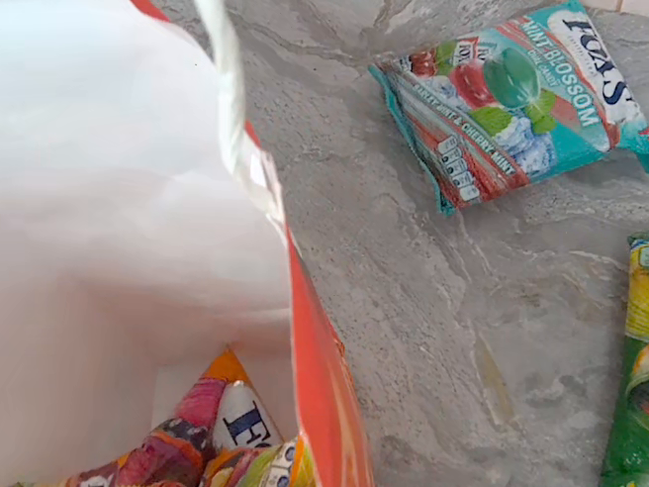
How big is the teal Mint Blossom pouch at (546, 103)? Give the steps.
Real size ≈ 13.4 cm
Endpoints: (409, 147), (623, 80)
Apparent size = sqrt((623 - 409)^2 + (147 - 80)^2) = 224 px
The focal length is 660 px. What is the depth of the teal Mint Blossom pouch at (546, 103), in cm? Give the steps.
Depth = focal length * real size / apparent size = 660 * 13.4 / 224 = 39.5 cm
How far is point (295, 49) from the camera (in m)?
0.51
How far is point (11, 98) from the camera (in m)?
0.20
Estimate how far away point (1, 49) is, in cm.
18.7
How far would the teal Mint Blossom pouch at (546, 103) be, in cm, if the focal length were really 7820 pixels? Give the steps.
Depth = focal length * real size / apparent size = 7820 * 13.4 / 224 = 467.8 cm
